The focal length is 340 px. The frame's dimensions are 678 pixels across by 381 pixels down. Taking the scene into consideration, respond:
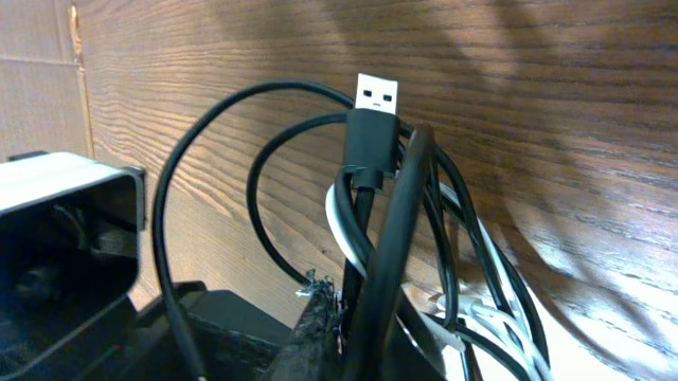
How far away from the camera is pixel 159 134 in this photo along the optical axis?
1.241 feet

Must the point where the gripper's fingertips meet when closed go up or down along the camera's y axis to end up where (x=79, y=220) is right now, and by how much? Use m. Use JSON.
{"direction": "up", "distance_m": 0.026}

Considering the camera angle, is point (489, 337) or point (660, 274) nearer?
point (660, 274)

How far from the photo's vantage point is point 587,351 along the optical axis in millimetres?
128

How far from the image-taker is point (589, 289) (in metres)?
0.12

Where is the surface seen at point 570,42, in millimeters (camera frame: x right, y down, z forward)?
(81, -50, 117)

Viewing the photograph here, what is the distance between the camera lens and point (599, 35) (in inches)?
4.39

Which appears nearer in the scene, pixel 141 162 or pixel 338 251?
pixel 338 251

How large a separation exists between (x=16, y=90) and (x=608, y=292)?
28.46 inches

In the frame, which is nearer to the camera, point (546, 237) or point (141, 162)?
point (546, 237)

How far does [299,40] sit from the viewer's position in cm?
20.6

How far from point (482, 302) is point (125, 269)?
5.55 inches

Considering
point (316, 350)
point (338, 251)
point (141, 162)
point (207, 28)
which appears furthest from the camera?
point (141, 162)

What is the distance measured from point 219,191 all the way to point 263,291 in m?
0.10

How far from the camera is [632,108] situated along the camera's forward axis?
0.11m

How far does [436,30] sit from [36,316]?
16.8 centimetres

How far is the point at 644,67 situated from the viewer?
0.11 m

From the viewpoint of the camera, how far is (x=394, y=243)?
0.08 metres

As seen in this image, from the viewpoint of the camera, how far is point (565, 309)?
5.17 inches

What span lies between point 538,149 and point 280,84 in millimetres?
155

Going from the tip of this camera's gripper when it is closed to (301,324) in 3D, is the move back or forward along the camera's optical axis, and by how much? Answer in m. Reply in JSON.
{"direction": "back", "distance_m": 0.019}

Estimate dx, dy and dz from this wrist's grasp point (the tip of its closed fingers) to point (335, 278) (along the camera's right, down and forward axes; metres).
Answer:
(0.000, 0.022, 0.123)

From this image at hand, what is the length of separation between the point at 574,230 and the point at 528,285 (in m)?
0.03

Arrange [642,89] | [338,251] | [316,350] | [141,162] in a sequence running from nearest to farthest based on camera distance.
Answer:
[316,350] → [642,89] → [338,251] → [141,162]

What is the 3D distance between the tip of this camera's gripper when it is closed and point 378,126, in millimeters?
59

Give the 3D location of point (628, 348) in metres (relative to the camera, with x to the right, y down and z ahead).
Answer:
(0.103, 0.056, 0.120)

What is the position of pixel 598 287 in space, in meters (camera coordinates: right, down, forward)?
(0.095, 0.036, 0.123)
